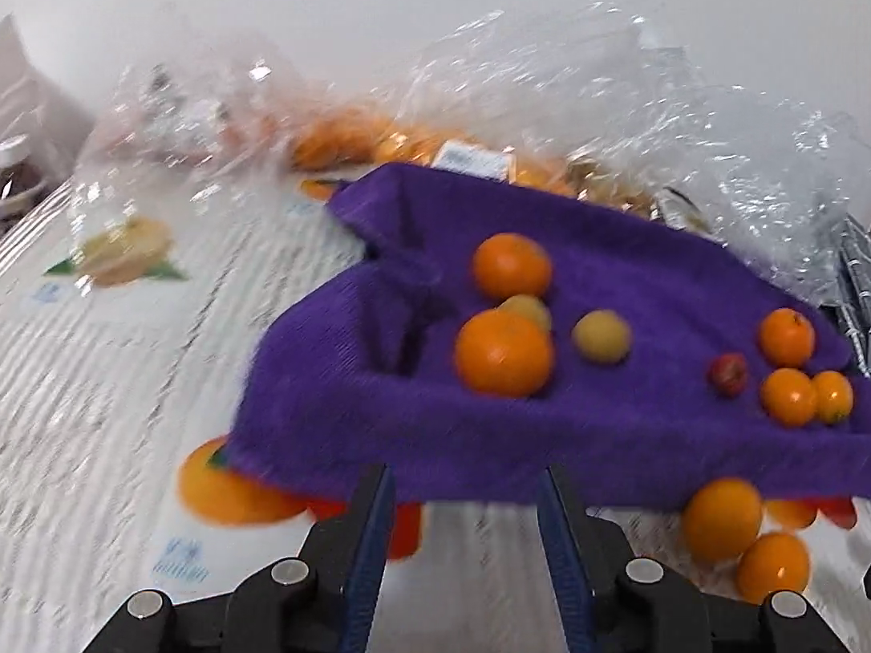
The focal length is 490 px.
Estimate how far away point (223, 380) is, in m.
0.180
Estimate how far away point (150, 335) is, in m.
0.186
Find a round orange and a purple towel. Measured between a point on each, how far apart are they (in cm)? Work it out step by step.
Round orange: at (503, 354), depth ≈ 19.1 cm
Purple towel: at (351, 379), depth ≈ 14.8 cm
Difference in the image plane ≈ 5.0 cm
Depth difference = 19.1 − 14.8 = 4.3 cm
Distance = √(difference in the image plane² + depth difference²) = √(5.0² + 4.3²) = 6.6 cm
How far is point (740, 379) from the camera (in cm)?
23.8
